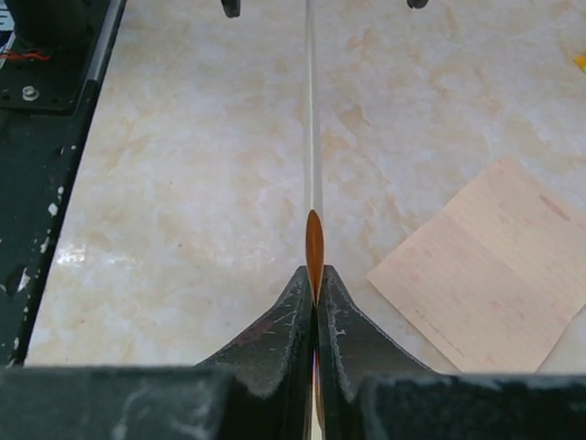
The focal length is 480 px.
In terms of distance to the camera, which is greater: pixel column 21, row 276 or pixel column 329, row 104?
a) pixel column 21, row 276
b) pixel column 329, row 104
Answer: b
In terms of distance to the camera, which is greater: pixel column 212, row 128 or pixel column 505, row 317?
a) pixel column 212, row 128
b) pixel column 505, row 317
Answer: a
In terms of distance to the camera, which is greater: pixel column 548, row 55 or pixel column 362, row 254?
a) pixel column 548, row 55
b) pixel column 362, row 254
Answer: a
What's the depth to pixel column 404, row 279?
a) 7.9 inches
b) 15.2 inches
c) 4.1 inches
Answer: b
